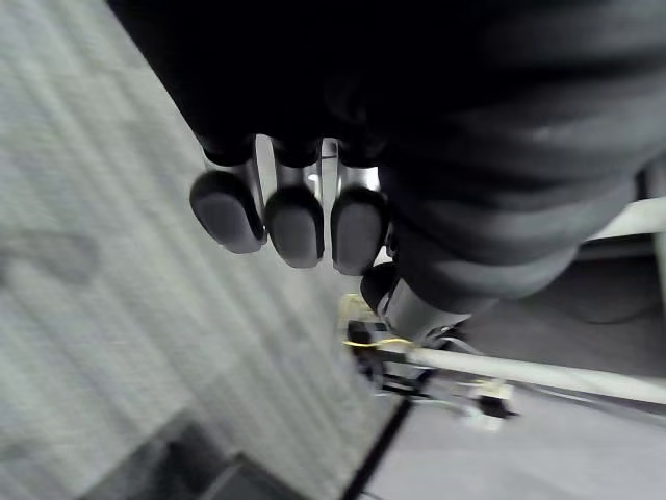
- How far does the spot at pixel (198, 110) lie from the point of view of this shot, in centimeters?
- 7.9 cm
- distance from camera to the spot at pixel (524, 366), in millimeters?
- 778 mm
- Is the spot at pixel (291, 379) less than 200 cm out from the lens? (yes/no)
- yes
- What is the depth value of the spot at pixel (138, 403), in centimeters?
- 53.0 cm
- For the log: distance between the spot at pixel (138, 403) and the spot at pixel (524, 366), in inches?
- 32.8 in
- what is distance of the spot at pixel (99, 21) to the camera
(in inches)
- 20.9 in
